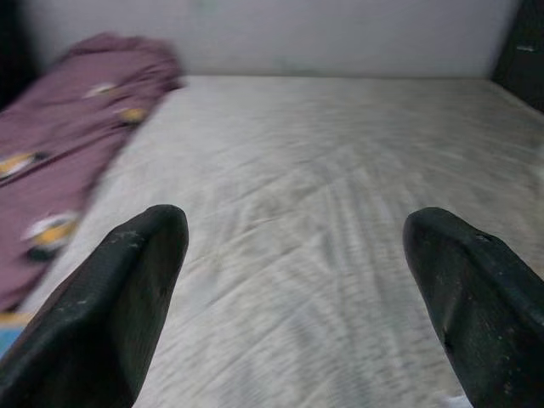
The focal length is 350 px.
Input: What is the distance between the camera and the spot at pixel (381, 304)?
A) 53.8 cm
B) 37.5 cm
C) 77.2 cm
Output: A
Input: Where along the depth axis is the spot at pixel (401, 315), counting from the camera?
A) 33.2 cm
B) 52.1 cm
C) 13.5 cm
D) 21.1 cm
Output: B
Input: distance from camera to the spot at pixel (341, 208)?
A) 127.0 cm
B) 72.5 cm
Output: B
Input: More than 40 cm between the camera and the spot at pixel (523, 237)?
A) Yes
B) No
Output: A
